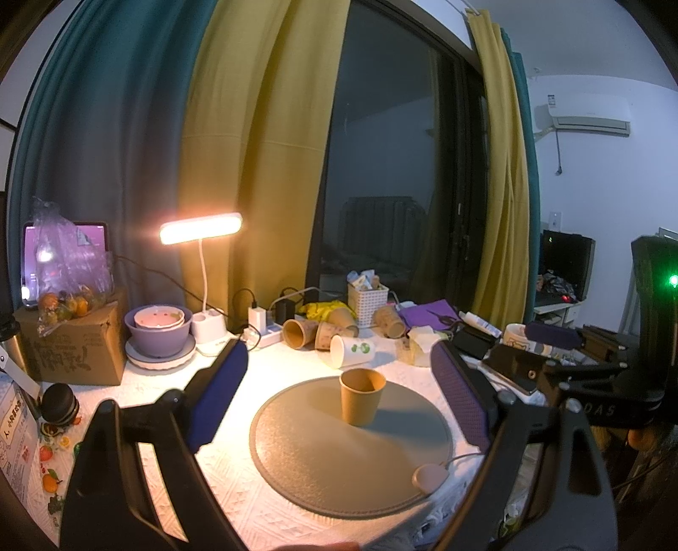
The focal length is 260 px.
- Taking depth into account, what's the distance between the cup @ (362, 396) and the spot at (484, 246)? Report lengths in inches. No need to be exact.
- 44 in
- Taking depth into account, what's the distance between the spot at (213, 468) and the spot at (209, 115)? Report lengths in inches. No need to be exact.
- 25 in
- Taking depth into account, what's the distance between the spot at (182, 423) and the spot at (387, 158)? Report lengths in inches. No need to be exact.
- 44 in
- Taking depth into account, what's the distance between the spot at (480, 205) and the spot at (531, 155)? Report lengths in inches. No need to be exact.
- 18 in
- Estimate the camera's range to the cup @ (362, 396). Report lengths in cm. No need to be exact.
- 34 cm
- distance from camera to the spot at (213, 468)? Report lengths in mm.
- 240 mm
